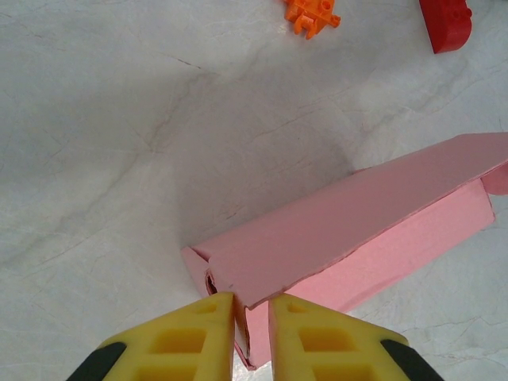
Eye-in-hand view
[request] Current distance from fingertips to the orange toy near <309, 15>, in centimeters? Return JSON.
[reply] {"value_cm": 22.9}
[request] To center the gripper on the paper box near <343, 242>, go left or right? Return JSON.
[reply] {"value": "right"}
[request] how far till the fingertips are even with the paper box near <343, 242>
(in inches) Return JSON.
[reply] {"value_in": 0.6}
